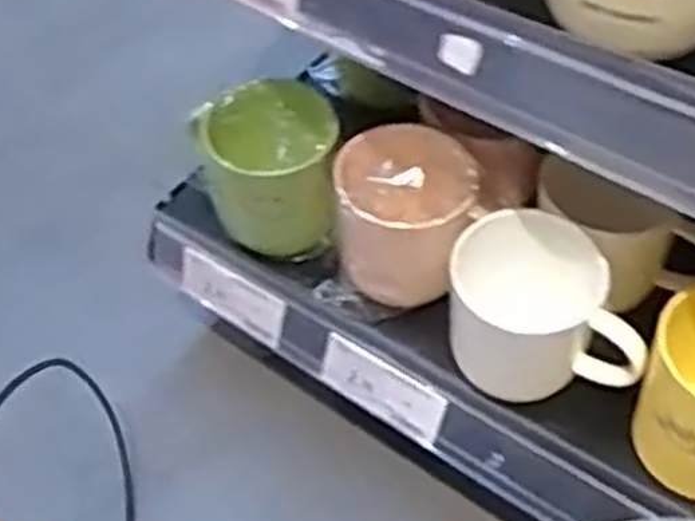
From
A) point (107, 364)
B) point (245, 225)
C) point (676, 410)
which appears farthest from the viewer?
point (107, 364)

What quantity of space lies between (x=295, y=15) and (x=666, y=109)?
0.204 meters

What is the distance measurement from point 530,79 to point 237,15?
62.5 centimetres

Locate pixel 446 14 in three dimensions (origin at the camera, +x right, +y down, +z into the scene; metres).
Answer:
(0.047, -0.116, 0.481)

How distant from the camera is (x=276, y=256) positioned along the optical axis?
67.7 centimetres

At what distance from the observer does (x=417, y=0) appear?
1.602 ft

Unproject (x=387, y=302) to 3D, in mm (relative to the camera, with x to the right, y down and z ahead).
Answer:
(25, 26, 643)

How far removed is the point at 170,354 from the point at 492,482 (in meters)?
0.316

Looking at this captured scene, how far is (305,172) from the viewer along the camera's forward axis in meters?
0.610

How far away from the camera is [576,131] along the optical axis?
471mm

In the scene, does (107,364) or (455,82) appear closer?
(455,82)

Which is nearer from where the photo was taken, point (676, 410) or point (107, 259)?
point (676, 410)

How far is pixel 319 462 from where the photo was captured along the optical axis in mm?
737

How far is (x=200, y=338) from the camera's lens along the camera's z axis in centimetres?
82.5

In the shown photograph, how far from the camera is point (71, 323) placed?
0.855m

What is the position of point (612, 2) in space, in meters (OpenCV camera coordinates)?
(0.111, -0.108, 0.428)

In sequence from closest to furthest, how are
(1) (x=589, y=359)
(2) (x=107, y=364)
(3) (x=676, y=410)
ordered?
(3) (x=676, y=410)
(1) (x=589, y=359)
(2) (x=107, y=364)

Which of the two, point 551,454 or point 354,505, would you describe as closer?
point 551,454

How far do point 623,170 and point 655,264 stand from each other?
155 millimetres

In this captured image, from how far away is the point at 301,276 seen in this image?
670mm

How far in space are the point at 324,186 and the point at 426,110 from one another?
0.080 m

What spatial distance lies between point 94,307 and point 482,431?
15.56 inches

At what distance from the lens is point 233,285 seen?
0.690 meters
